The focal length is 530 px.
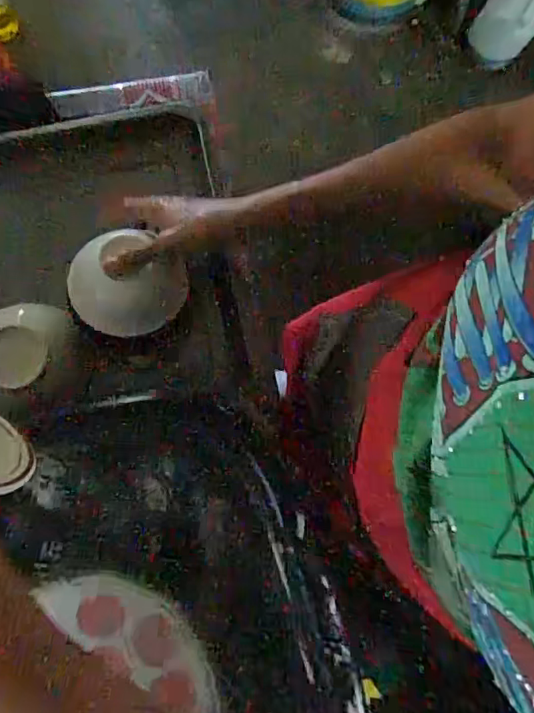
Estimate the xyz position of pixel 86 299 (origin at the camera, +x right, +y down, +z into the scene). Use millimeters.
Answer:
(-163, -51, 463)

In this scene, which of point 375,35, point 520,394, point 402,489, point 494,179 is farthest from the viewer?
point 375,35

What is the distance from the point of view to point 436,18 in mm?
1379

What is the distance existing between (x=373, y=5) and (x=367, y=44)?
128mm

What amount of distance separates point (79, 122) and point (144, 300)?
0.241 metres

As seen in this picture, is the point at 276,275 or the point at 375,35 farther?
the point at 375,35

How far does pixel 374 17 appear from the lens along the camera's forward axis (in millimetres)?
1368

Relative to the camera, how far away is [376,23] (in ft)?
4.551

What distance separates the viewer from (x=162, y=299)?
0.448 metres

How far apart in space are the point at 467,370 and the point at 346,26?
1.496 m

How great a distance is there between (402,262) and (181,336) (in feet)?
0.620

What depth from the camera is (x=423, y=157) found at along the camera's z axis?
399 mm

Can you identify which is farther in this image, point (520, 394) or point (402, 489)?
point (402, 489)

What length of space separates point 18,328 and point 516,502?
415 mm

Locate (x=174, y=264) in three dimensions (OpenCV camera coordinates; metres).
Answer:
(-0.079, -0.078, 0.441)

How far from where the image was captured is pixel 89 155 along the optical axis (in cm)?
55.8

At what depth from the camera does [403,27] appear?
55.26 inches

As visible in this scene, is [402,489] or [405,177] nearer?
[402,489]

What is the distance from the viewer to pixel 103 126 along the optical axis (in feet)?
1.768

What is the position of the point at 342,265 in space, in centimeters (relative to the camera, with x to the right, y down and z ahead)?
(6.0, -7.5, 43.2)

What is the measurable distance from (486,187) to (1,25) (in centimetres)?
151.5

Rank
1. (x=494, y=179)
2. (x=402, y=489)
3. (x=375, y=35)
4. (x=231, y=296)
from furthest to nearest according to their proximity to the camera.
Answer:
1. (x=375, y=35)
2. (x=231, y=296)
3. (x=494, y=179)
4. (x=402, y=489)

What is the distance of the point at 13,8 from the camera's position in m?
1.323
